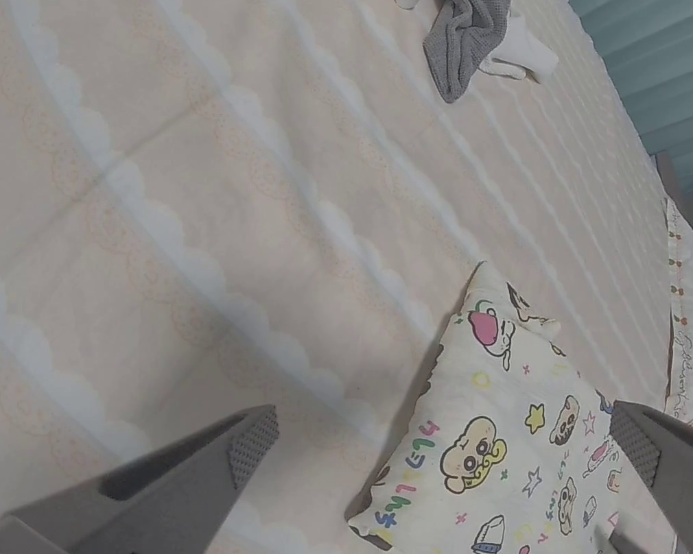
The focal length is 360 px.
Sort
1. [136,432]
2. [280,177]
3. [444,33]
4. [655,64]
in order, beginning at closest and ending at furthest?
1. [136,432]
2. [280,177]
3. [444,33]
4. [655,64]

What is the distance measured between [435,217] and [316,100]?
0.387 feet

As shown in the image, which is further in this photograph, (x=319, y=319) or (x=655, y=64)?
(x=655, y=64)

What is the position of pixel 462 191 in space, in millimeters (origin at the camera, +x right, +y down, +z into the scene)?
(95, -71, 278)

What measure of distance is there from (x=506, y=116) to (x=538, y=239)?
0.145 m

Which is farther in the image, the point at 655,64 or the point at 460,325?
the point at 655,64

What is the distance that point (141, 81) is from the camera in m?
0.160

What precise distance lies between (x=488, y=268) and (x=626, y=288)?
416 millimetres

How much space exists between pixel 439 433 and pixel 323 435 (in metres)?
0.061

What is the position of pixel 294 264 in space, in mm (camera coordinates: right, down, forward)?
(-28, -7, 194)

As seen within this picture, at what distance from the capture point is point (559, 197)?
0.383 metres

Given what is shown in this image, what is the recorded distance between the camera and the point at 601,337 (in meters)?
0.389

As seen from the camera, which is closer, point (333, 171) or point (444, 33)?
point (333, 171)

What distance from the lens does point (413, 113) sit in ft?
0.862

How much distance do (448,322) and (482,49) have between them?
262 millimetres

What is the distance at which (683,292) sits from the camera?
65.7 cm

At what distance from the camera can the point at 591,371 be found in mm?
358

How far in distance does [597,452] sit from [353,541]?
9.68 inches

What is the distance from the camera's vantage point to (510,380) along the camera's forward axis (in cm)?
20.9

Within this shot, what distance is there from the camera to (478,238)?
0.278m

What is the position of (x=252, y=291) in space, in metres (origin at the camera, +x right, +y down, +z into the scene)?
(-0.047, 0.008, 0.181)

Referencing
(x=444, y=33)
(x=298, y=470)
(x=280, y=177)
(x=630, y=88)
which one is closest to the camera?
(x=298, y=470)

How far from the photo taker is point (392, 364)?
21.6 cm
